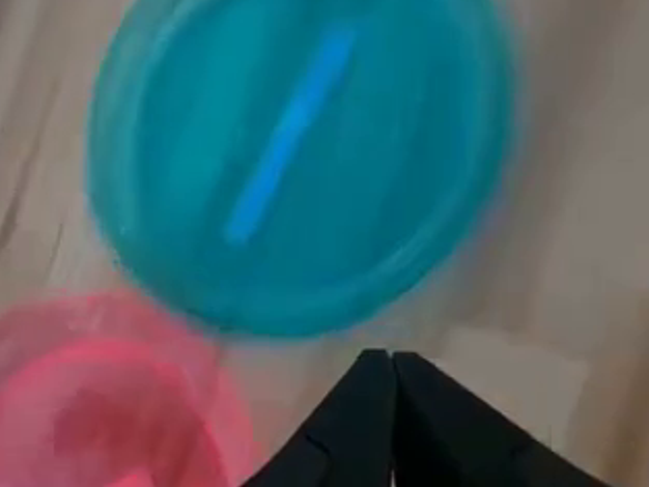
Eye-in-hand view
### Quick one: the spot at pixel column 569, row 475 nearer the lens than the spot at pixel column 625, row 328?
yes

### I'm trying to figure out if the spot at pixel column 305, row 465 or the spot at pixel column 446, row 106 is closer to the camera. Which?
the spot at pixel column 305, row 465

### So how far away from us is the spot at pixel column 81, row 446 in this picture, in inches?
~9.3 inches

